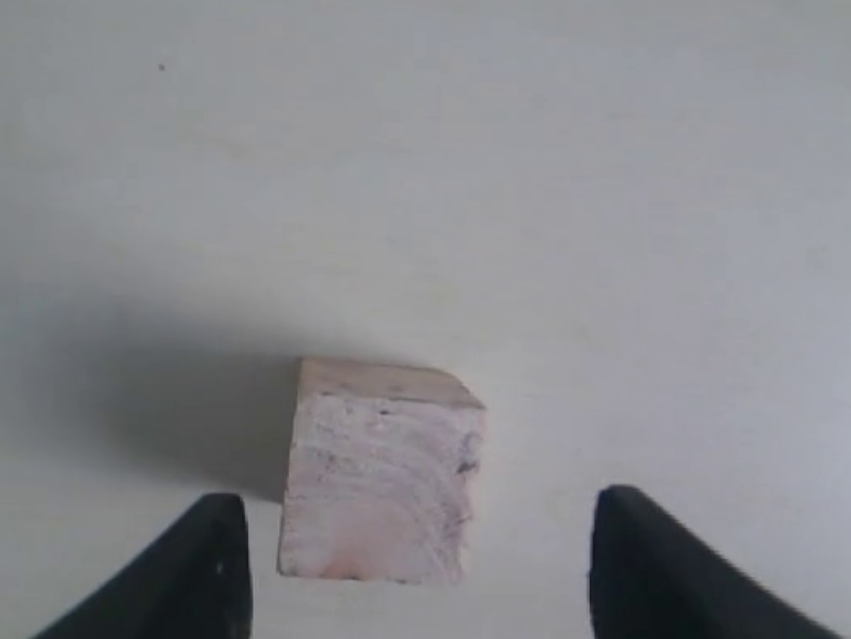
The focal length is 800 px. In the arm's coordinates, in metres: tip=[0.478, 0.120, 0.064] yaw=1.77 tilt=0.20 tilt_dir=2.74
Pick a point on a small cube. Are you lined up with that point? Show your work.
Small cube: at (386, 446)
Spot straight below the gripper: (390, 455)
Gap right in the picture ≈ -0.001 m
Gap up in the picture ≈ 0.002 m
Picture right, in the arm's axes = (cos(yaw), sin(yaw)) = (cos(1.77), sin(1.77)) = (-0.198, 0.980)
Picture up, in the arm's axes = (-sin(yaw), cos(yaw)) = (-0.980, -0.198)
Move = gap right · picture right + gap up · picture up = -0.001 · (-0.198, 0.980) + 0.002 · (-0.980, -0.198) = (-0.002, -0.001) m
Goal = tip + move = (0.478, 0.120) + (-0.002, -0.001) = (0.476, 0.119) m
Length of the move = √((-0.002)² + (-0.001)²) = 0.002 m
Lined up (within 0.02 m)? 0.002 < 0.02, so yes
